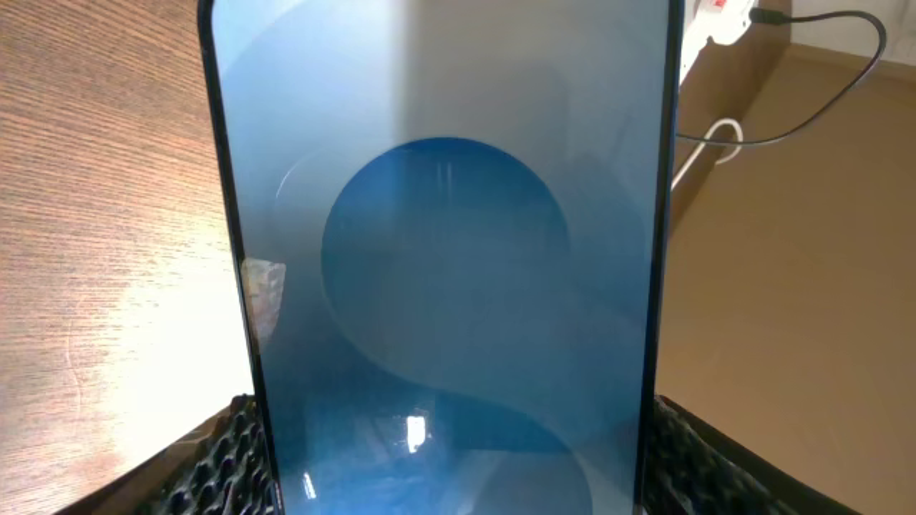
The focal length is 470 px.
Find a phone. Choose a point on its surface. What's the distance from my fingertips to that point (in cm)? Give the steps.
Where the fingertips would meet: pixel (454, 422), depth ≈ 9.5 cm
Phone: pixel (444, 129), depth ≈ 7.9 cm
Ahead = object depth - fingertip depth = 7.9 - 9.5 = -1.6 cm
Right of the fingertips ≈ -0.2 cm
Down from the fingertips ≈ -5.6 cm
Total distance = sqrt(ahead^2 + right^2 + down^2) = sqrt((-1.6)^2 + (-0.2)^2 + (-5.6)^2) = 5.8 cm
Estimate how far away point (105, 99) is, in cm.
18.2
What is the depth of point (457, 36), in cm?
7.5
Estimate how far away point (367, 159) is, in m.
0.080
